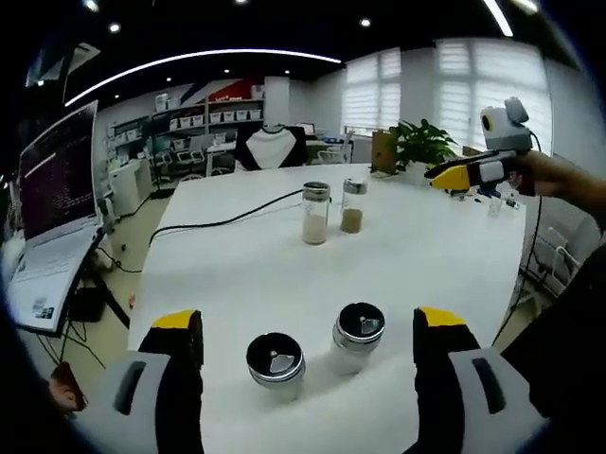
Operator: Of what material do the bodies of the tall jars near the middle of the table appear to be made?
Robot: Clear glass or plastic.
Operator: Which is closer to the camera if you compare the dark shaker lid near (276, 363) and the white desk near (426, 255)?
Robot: the dark shaker lid
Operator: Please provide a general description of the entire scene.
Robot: The photograph shows a white table in an office-like room, with four small lidded jars standing on it and yellow-tipped gripper fingers at the lower edge. A person's arm on the right holds another yellow-tipped gripping device near a leafy green plant. Shelves with containers, windows with blinds and a screen on the left are also visible.
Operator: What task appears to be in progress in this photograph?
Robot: Grippers appear to be in use for handling or arranging small shaker jars on a table.
